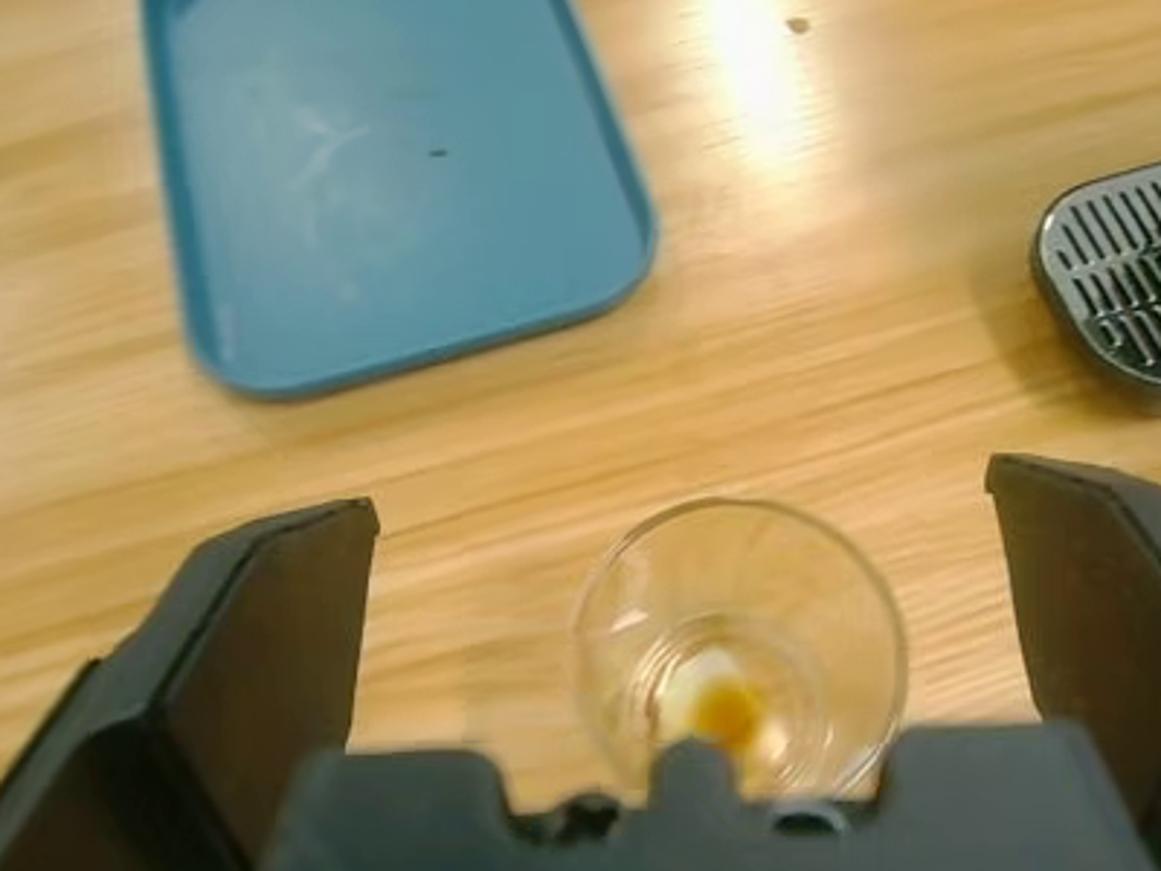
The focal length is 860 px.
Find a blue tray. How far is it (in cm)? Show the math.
Location: (404, 184)
Opposite edges: (167, 186), (598, 79)
Span in the image = √((598 - 167)² + (186 - 79)²) = 444 px
True span ≈ 17.1 cm
Depth = focal length × true span / span in the image = 860 × 17.1 / 444 = 33.1 cm
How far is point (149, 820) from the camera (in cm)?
7.6
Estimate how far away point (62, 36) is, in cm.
36.5
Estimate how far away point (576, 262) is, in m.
0.313
